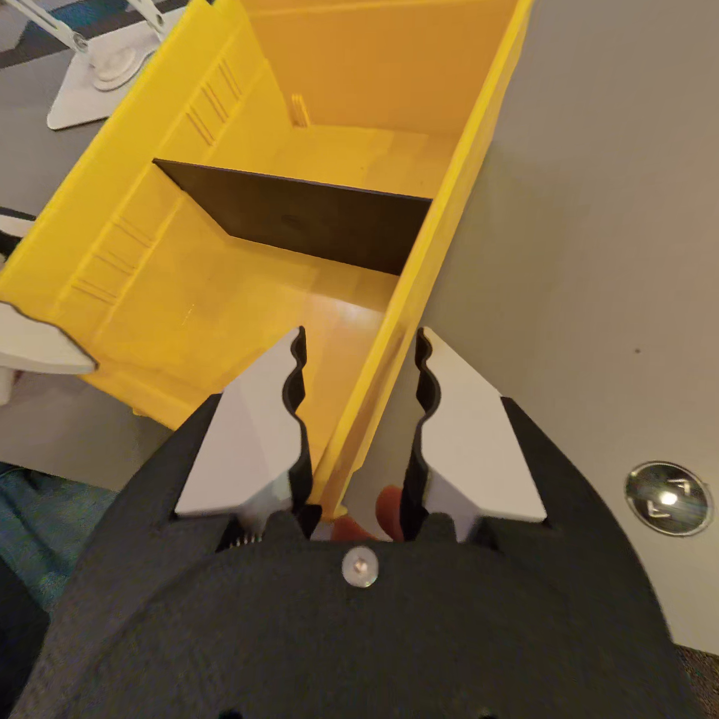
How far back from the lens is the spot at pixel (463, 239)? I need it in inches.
About 8.6 in from the camera.
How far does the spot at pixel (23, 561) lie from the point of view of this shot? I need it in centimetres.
It's 27.9 cm away.
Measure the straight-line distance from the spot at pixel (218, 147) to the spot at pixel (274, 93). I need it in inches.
approx 3.0 in
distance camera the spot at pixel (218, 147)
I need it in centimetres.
Around 23.4 cm.
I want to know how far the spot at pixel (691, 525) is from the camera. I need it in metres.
0.148 m from the camera.
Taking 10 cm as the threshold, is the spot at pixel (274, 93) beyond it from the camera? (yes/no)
Yes
